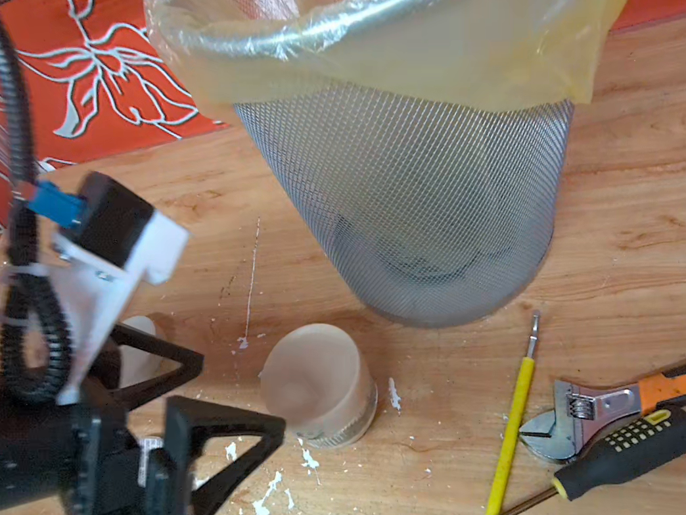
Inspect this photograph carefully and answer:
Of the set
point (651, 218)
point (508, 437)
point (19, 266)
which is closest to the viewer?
point (19, 266)

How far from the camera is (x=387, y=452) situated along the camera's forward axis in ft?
1.167

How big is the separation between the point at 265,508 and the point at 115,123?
685mm

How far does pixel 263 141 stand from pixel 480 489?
27.9 centimetres

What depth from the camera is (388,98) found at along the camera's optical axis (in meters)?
0.223

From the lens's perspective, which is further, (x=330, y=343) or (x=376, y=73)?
(x=330, y=343)

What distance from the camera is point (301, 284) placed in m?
0.490

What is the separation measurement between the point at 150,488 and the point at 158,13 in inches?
9.26

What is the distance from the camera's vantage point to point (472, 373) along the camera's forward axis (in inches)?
14.66

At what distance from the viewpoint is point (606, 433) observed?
1.021 feet

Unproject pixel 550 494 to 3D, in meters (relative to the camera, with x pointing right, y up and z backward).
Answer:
(0.146, -0.155, -0.301)

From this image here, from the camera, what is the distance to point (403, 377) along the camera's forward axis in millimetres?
389

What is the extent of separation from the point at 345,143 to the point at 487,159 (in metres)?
0.085

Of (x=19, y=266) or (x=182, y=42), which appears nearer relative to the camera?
(x=19, y=266)

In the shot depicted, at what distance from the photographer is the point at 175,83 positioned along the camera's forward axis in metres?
0.713

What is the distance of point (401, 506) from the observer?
1.081 ft

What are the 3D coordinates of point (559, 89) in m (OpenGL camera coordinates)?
(0.101, 0.072, -0.217)

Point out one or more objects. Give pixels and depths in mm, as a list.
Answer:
- dark mass (430, 262): 387 mm
- orange-handled wrench (669, 391): 314 mm
- yellow hex key (508, 440): 327 mm
- black screwdriver (621, 453): 287 mm
